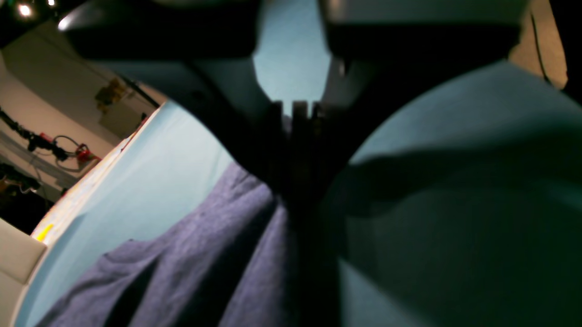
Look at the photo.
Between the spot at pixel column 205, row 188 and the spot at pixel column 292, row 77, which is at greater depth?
The spot at pixel column 292, row 77
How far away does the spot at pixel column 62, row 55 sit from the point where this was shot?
Approx. 3529 millimeters
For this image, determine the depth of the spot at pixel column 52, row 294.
Approx. 282 millimeters
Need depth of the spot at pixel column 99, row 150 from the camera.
Approx. 3612 millimeters
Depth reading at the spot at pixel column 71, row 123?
Approx. 3480 millimeters
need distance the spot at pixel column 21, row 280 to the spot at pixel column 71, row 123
Approx. 4011 millimeters
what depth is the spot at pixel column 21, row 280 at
Approx. 488 millimeters
